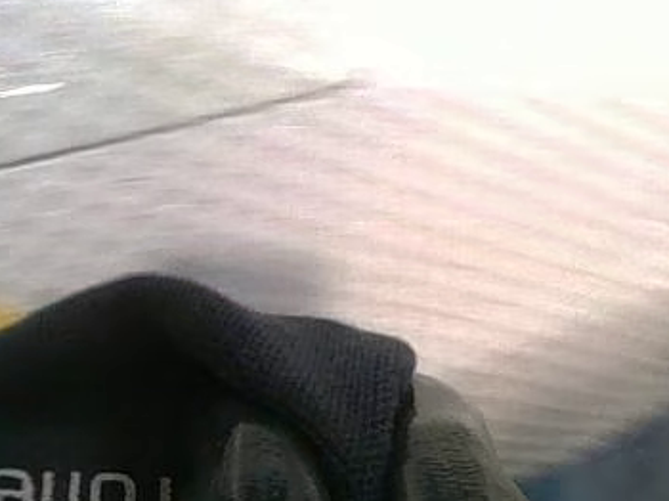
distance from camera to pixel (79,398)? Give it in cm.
Around 9.9 cm.

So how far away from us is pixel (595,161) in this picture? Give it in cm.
Roughly 23.4 cm from the viewpoint.

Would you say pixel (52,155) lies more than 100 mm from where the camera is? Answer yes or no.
yes

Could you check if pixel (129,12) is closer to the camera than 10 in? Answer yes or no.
yes

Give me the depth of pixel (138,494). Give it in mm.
I'd say 99 mm.

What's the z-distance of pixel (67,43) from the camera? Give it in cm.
It's about 15.6 cm away.

